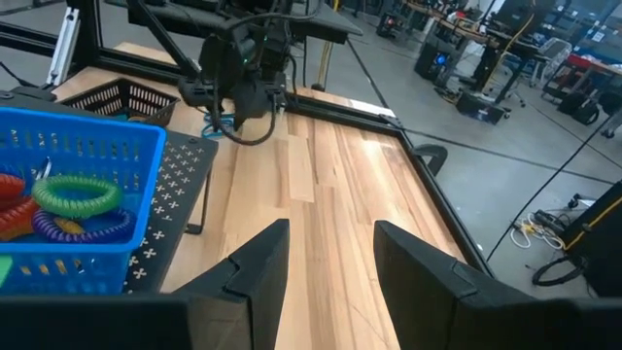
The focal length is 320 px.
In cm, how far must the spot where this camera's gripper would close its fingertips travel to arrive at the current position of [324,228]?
37.4

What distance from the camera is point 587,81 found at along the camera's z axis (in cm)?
525.3

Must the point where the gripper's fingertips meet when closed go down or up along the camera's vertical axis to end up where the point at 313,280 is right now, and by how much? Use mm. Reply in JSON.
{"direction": "down", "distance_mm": 112}

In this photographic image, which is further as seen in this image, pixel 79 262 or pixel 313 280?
pixel 313 280

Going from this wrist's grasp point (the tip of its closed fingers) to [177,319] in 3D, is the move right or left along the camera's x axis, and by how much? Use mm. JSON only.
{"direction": "left", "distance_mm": 25}

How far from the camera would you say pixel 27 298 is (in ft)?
0.110

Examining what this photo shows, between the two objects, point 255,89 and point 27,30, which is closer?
point 255,89

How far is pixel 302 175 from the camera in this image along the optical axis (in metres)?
0.570

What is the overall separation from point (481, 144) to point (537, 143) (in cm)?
125.5

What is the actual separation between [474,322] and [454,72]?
5.421 meters

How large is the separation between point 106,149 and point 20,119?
0.049 m

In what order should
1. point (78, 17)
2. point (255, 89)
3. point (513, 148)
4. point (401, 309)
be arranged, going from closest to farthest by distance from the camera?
1. point (401, 309)
2. point (255, 89)
3. point (78, 17)
4. point (513, 148)

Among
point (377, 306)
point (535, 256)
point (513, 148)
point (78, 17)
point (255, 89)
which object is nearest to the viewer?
point (377, 306)

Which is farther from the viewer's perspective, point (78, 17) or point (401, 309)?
point (78, 17)

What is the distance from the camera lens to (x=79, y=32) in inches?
24.34

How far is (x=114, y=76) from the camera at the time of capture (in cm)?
66.0

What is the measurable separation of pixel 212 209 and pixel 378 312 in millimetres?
259

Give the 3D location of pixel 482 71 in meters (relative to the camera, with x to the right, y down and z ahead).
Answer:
(2.345, -1.419, 4.202)

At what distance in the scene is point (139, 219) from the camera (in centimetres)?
15.5

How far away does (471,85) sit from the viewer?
14.424 feet

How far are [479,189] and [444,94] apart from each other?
2287 mm

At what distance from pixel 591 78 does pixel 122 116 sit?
23.141 ft

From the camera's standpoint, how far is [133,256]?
0.639ft

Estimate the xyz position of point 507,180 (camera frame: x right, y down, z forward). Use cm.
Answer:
(187.1, 2.9, 293.0)

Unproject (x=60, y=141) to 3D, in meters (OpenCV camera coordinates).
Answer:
(-0.168, -0.024, 0.212)

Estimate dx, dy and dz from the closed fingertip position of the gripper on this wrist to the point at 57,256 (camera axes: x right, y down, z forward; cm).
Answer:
(-12.3, 1.7, 3.1)

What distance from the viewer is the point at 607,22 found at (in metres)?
4.515
